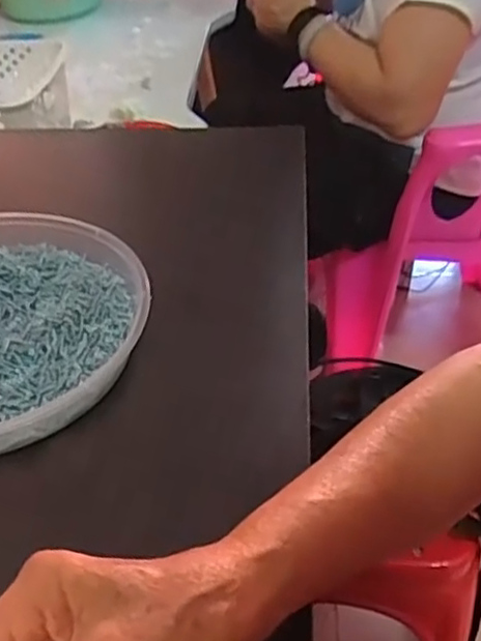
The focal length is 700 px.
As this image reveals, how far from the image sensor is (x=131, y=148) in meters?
0.726

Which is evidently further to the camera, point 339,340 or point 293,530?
point 339,340

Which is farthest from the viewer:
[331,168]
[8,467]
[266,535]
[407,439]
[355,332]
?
[355,332]

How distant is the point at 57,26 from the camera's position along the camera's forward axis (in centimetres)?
139.7

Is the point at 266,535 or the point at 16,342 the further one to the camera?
the point at 16,342

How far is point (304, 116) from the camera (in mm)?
1499

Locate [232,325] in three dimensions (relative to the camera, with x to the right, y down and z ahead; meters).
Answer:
(-0.005, 0.004, 0.469)

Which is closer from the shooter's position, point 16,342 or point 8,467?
point 8,467

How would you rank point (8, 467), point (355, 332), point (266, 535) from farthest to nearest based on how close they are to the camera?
point (355, 332) > point (8, 467) > point (266, 535)

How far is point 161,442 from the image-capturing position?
16.47 inches

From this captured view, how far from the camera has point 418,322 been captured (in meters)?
1.706

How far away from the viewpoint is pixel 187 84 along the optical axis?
1.165 m

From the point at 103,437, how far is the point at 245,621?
191 millimetres

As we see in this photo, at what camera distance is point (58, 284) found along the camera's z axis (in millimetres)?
503

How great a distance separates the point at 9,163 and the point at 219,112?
3.095 ft

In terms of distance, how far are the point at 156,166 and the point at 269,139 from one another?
0.378 feet

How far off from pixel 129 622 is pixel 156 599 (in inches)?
0.51

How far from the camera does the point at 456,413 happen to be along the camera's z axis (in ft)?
1.115

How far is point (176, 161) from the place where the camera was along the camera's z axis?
72.3 cm

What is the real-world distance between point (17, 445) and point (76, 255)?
179 mm

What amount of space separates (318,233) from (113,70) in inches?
16.54

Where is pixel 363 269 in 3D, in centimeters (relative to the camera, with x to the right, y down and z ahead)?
(20.7, -8.4, 122.6)

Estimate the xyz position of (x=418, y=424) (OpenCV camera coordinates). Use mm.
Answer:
(83, 49, 331)
